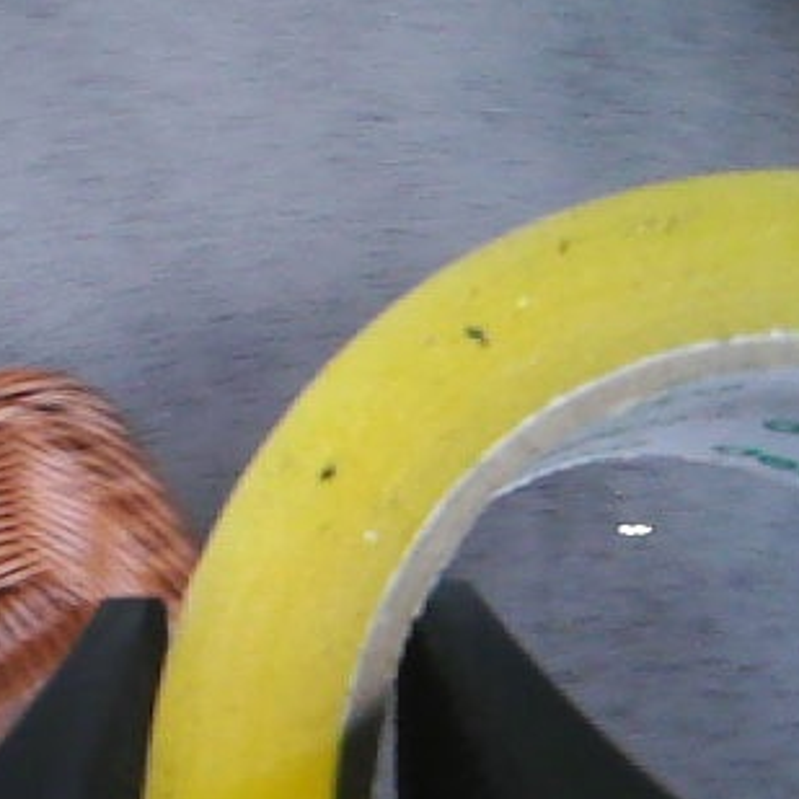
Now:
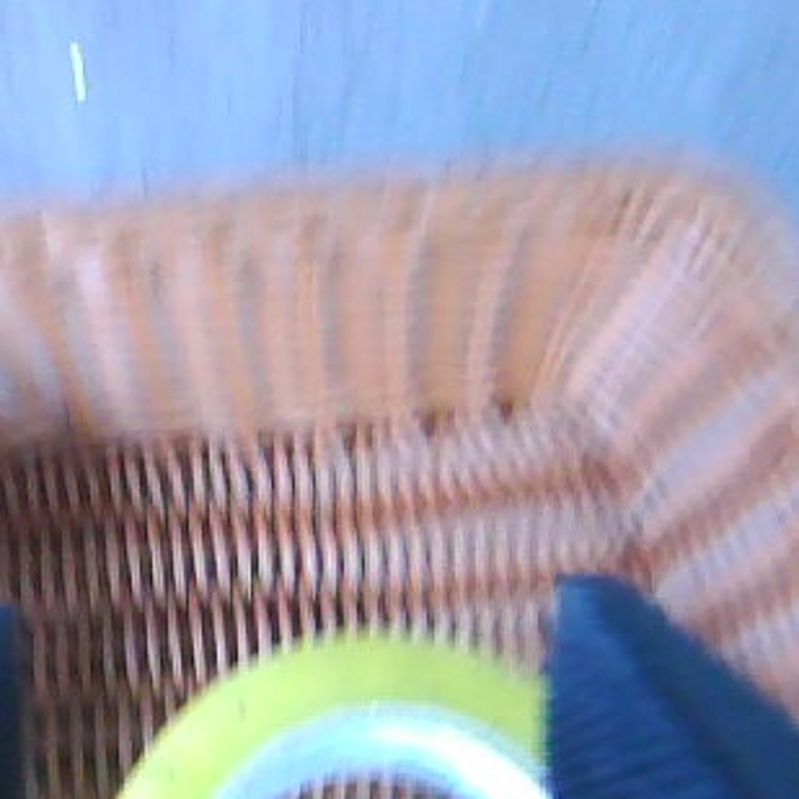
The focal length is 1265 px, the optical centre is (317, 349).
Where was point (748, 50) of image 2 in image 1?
[168, 171]
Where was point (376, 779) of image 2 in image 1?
out of view
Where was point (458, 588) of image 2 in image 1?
out of view
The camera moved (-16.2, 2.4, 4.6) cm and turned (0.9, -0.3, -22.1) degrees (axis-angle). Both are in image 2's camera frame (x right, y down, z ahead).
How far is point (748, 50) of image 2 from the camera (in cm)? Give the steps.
In image 1: (168, 171)
Lens distortion: small
Without the rotation = (168, 171) rotated by (-0.9, 0.3, 22.1) degrees = (249, 149)
Parallax in x = 249 - 748 = -499 px
Pixels from centre = 249 - 317 = -68 px
Depth = (focal length * move right - pixels from centre * move ahead) / parallax = (1265 * (-16.2) - (-68) * 4.6) / (-499) = (-20493 - (-312.8)) / (-499) = -20180.2 / (-499) = 40.4 cm
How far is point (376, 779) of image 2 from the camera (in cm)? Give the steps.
In image 1: out of view, so can't triangulate
Depth by eye ≈ 29.1 cm
